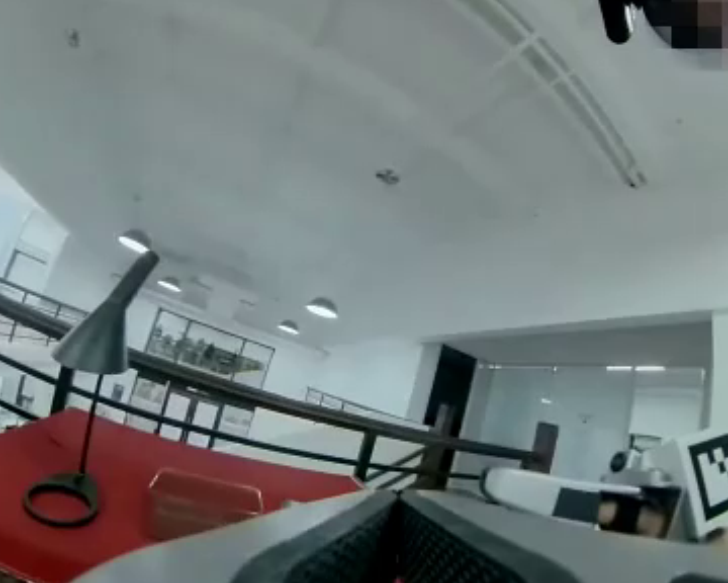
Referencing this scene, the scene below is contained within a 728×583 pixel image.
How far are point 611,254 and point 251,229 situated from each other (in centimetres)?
569.6

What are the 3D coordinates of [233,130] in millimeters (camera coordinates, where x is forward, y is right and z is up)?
(3647, -1665, 2078)

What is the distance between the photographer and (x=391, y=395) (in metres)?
4.871

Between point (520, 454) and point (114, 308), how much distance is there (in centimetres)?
251.4

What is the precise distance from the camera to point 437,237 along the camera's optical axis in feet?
14.811

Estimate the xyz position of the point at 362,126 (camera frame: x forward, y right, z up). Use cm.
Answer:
(311.6, -2.9, 175.5)

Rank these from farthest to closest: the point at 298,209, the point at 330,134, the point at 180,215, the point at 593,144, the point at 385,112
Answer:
the point at 180,215 → the point at 298,209 → the point at 330,134 → the point at 385,112 → the point at 593,144

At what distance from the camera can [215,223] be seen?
5902 millimetres

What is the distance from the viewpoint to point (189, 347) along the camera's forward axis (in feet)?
22.276

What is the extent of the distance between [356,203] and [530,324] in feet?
9.457

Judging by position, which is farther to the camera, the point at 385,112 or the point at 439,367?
the point at 439,367

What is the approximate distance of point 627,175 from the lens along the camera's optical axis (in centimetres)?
210.1

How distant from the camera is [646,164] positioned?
1.905m

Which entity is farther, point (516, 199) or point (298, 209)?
point (298, 209)

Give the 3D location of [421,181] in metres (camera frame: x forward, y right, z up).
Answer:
(3.591, 0.675, 1.339)

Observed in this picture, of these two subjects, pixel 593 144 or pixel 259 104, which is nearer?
pixel 593 144

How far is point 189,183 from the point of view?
484.4 centimetres

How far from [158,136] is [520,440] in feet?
23.452

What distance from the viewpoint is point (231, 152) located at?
13.274 feet

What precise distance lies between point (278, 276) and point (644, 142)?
23.116 feet

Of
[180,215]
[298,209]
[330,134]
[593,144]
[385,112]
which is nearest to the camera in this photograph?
[593,144]

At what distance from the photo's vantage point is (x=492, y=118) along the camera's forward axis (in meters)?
2.500

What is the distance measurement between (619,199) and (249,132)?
162.96 inches
